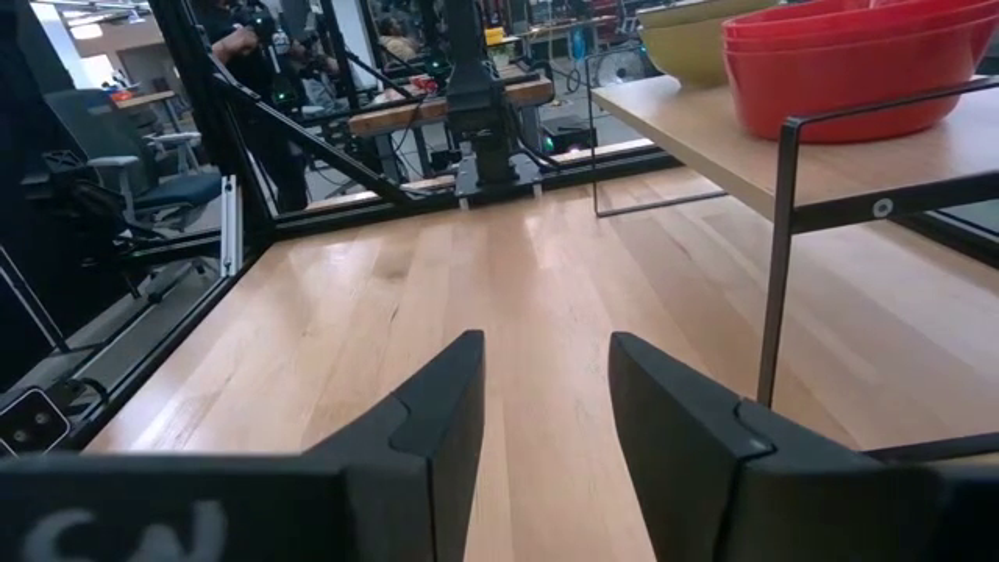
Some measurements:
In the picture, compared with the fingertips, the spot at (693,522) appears lower.
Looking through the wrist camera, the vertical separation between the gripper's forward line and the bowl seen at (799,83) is 6.1 centimetres up.
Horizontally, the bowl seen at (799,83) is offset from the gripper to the right.
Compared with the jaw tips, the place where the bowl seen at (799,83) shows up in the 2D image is higher.
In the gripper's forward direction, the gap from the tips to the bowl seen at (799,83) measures 15.7 centimetres.
